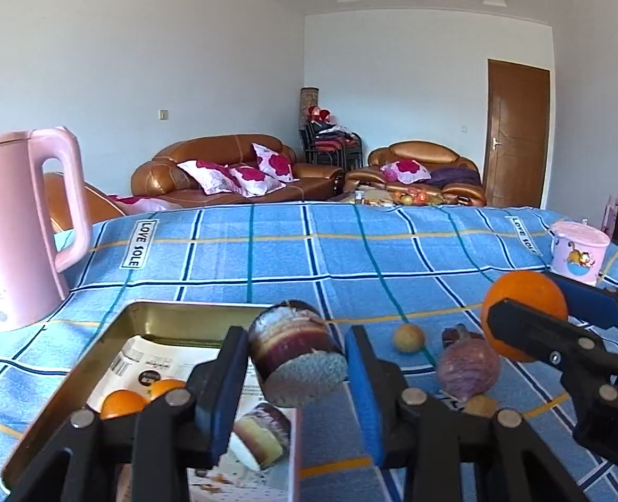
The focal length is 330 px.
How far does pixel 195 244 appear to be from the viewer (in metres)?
0.410

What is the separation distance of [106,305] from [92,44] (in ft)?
8.077

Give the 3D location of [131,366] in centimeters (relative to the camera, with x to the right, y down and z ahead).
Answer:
(-14.5, 9.4, 22.5)

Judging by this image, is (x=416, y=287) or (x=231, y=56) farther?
(x=231, y=56)

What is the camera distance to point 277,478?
0.502ft

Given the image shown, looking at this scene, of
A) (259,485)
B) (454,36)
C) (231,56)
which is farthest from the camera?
(454,36)

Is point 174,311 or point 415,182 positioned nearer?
point 174,311

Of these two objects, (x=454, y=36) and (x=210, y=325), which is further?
(x=454, y=36)

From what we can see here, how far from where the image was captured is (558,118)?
2961 millimetres

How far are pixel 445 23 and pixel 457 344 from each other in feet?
15.211

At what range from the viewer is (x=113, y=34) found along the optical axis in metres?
1.745

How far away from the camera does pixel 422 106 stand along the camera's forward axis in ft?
12.297

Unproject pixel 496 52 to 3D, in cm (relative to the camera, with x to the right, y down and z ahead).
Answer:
(244.1, -254.0, 309.8)

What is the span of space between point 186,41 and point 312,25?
2.383 meters

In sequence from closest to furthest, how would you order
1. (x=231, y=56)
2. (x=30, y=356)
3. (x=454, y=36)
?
(x=30, y=356), (x=231, y=56), (x=454, y=36)

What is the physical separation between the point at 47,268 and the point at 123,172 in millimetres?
2325

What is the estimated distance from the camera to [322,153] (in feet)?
12.833

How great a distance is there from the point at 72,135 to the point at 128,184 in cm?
234.7

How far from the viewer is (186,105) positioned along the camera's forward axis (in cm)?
262.4

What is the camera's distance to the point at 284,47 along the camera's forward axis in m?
3.709

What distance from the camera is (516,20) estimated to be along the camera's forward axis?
9.131 feet

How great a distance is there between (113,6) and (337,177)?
2845 mm

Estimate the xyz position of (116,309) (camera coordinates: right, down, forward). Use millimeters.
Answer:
(-208, 63, 305)
